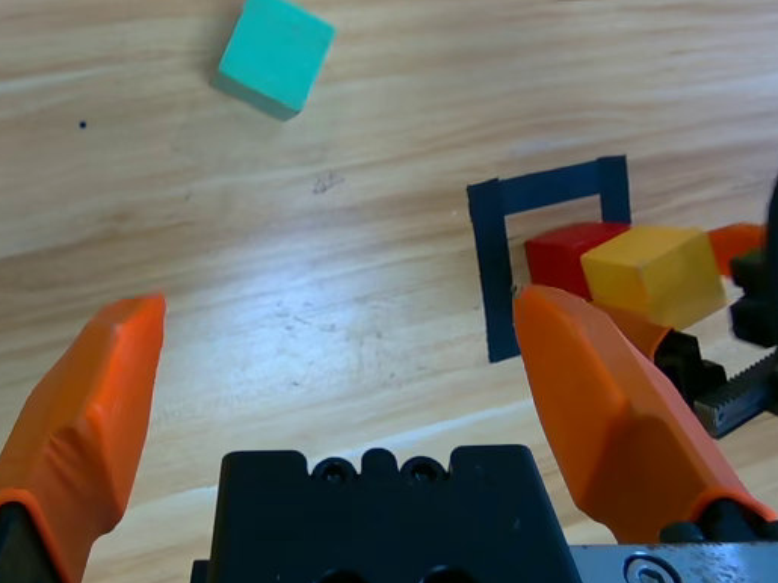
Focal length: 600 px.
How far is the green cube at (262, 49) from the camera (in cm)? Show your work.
True size ≈ 4.0 cm
Endpoints: (231, 34), (317, 75)
Size in pixels = √((317 - 231)² + (75 - 34)²) = 95 px
Distance from the camera = focal length · true size / size in pixels = 600 · 4.0 / 95 = 25.3 cm
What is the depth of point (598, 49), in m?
0.330
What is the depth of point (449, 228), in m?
0.326
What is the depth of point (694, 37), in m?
0.342
